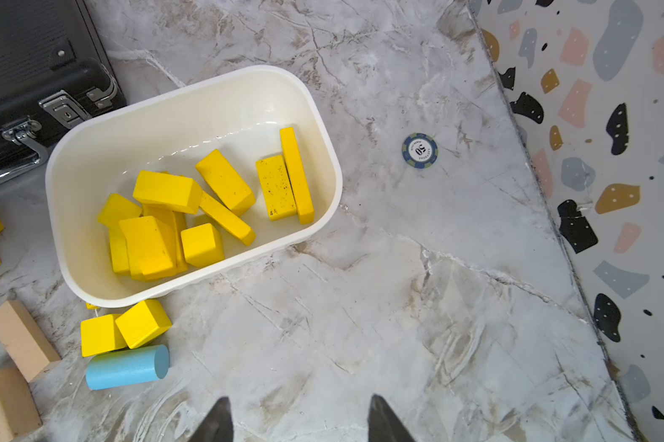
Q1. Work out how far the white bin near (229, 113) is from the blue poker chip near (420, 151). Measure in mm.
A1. 214

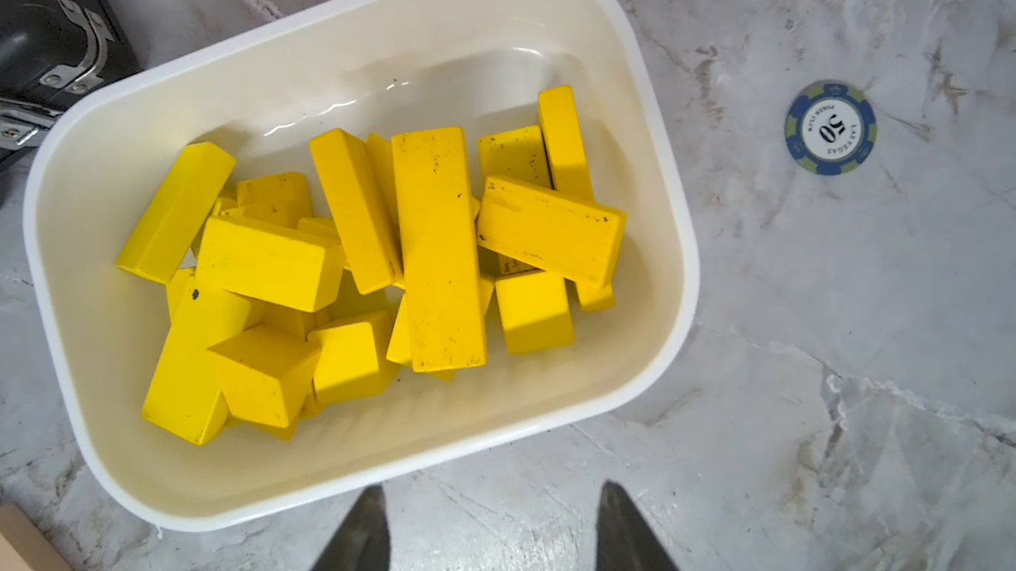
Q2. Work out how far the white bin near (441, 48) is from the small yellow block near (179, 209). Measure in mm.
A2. 134

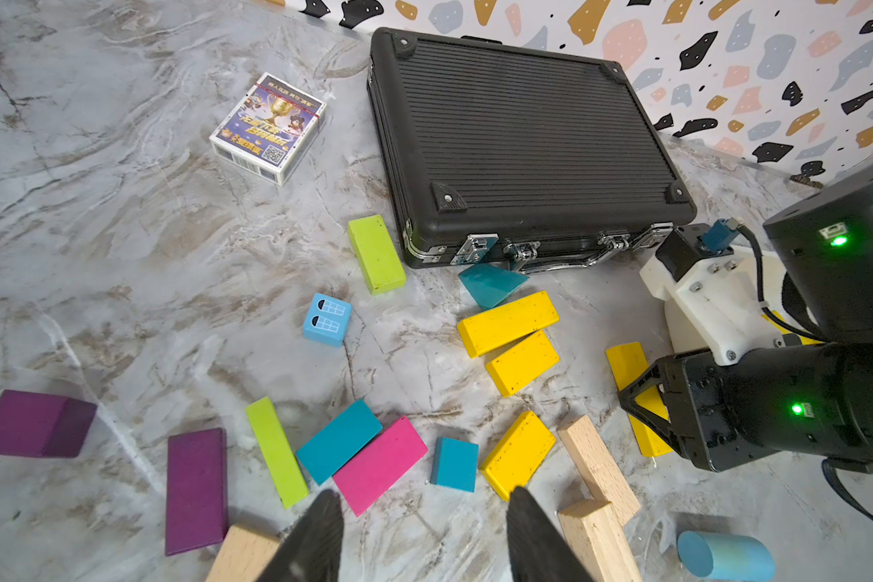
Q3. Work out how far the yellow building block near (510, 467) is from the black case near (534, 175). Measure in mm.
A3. 221

